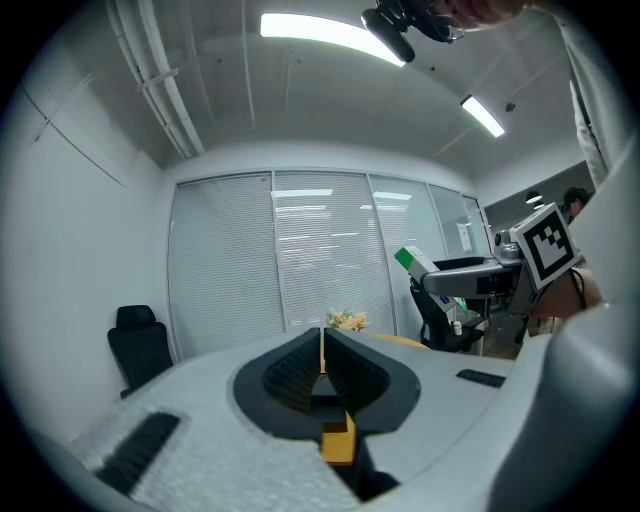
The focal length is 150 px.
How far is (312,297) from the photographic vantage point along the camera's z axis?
4.307 ft

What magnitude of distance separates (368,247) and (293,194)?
934 mm

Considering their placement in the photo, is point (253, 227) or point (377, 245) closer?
point (253, 227)

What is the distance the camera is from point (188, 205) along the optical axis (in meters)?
1.204

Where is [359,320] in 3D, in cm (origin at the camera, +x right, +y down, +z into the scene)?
(17.9, 29.9, 64.1)

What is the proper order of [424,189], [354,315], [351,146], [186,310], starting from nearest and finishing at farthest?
1. [354,315]
2. [186,310]
3. [351,146]
4. [424,189]

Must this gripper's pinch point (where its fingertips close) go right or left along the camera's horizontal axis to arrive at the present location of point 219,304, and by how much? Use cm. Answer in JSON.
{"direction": "left", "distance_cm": 88.2}

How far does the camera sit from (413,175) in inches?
74.36

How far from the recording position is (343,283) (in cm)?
139.3

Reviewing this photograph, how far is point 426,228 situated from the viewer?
175.8 centimetres

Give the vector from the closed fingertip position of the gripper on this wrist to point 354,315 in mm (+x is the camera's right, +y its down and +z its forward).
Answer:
(161, 244, 587)

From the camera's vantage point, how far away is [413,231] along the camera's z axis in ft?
5.545

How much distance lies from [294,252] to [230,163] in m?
1.227

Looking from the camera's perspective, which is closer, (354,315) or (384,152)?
(354,315)

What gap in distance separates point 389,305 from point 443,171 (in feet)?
8.898

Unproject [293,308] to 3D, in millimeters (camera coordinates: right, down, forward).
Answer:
(-230, 470, 1262)

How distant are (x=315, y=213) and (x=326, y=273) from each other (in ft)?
1.951

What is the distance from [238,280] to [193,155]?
1.594 metres

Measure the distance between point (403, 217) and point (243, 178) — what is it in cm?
187.6

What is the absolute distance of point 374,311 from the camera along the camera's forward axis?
1408 millimetres

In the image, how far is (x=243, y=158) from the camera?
4.576 ft

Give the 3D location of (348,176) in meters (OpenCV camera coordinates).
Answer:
(0.332, -0.913, 1.625)

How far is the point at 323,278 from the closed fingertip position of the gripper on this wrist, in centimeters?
126.3

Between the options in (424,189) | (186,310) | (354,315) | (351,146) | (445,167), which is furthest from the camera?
(445,167)

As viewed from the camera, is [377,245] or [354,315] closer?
[354,315]

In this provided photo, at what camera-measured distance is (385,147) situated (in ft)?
6.097

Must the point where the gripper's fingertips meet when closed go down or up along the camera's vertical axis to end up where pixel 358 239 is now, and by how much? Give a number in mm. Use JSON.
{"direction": "up", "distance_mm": 209}
